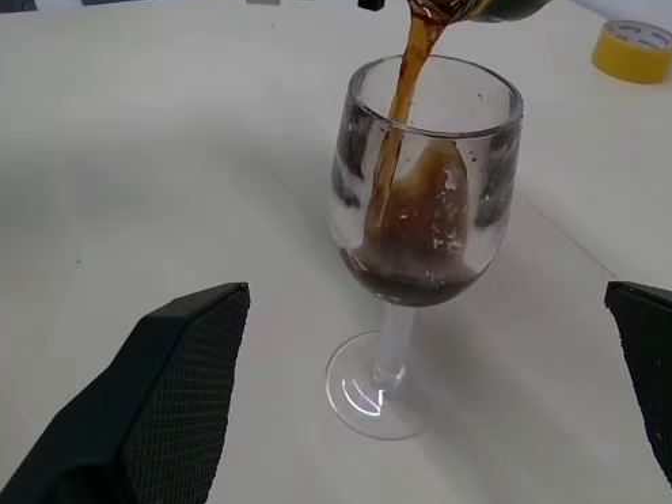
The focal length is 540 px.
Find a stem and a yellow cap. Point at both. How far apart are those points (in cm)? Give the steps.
Stem: pixel (387, 371), depth ≈ 28.9 cm
Yellow cap: pixel (634, 52), depth ≈ 57.1 cm
Offset across the image ≈ 39.0 cm
Depth offset = 57.1 - 28.9 = 28.2 cm
Straight-line distance = √(offset across the image² + depth offset²) = √(39.0² + 28.2²) = 48.1 cm
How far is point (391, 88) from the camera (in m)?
0.205
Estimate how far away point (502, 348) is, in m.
0.315
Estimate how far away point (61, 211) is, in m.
0.368
